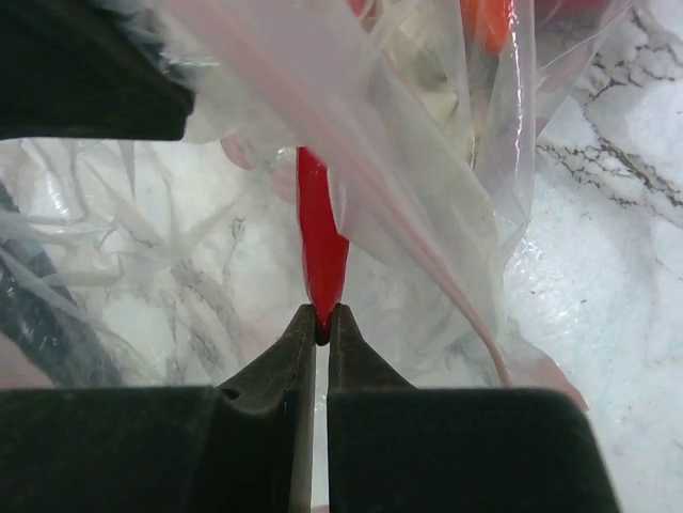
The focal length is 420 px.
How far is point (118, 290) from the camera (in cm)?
26.2
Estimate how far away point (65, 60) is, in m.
0.065
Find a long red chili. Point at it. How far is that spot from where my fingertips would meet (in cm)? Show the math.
Where the fingertips would meet: pixel (327, 314), depth ~ 14.9 cm
Long red chili: pixel (326, 248), depth ~ 15.0 cm
Ahead = object depth - fingertip depth = 15.0 - 14.9 = 0.1 cm
Right of the fingertips ~ -0.1 cm
Down from the fingertips ~ -2.3 cm
Distance = sqrt(ahead**2 + right**2 + down**2) = sqrt(0.1**2 + (-0.1)**2 + (-2.3)**2) = 2.3 cm
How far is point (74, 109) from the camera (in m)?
0.073
